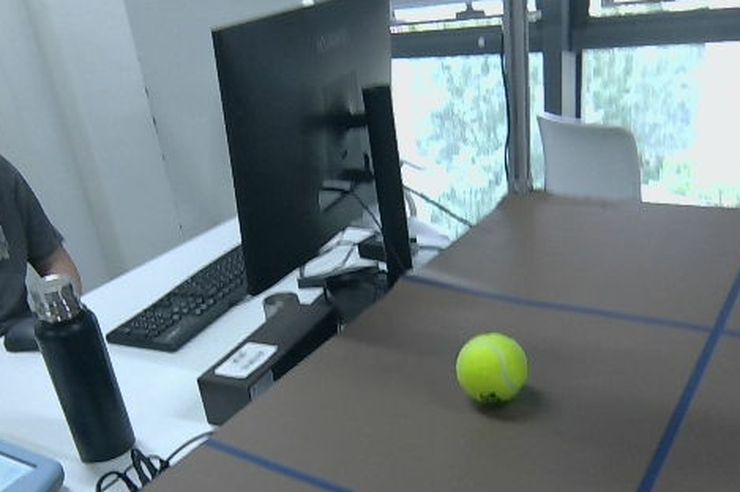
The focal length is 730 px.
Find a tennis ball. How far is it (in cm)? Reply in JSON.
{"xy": [493, 368], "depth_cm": 69.7}
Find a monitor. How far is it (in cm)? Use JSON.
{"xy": [303, 71], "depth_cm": 96.3}
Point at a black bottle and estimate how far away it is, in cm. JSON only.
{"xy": [68, 335], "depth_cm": 82.6}
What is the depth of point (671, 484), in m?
0.59
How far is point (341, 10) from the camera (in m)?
1.03
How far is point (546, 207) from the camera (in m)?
1.18
